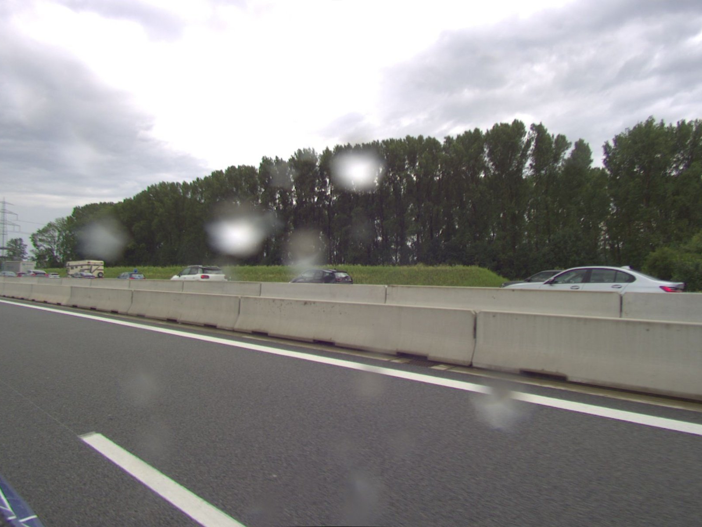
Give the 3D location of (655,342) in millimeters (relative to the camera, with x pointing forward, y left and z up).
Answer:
(5190, -3540, -895)

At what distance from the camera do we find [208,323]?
11.1 metres

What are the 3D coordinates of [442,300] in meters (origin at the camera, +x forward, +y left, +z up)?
(11.89, -2.48, -0.96)

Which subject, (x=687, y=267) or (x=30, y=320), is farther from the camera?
(x=687, y=267)

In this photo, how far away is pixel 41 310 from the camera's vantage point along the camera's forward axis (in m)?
16.9

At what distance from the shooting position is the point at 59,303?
18.7 metres

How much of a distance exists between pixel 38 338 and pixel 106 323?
2.67m

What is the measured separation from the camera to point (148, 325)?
1199 centimetres

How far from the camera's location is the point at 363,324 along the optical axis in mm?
7986

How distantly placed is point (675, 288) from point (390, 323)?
7.67m

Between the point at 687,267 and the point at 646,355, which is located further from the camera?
the point at 687,267

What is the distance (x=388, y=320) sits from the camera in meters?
7.63

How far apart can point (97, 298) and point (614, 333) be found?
55.2ft

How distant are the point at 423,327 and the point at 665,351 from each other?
10.4 feet

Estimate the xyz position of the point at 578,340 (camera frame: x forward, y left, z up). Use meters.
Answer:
(5.73, -2.93, -0.97)

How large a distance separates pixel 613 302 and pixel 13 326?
49.6ft

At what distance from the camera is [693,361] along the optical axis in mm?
4988

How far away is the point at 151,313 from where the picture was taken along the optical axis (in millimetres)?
13258

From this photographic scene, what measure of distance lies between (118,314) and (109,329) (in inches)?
171

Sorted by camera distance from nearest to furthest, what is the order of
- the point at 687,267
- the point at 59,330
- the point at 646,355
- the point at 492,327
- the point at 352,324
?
the point at 646,355, the point at 492,327, the point at 352,324, the point at 59,330, the point at 687,267

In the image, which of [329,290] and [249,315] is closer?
[249,315]

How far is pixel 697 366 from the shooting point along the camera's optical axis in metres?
4.94

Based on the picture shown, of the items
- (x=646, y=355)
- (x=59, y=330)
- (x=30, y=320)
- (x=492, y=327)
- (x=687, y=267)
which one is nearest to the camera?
(x=646, y=355)
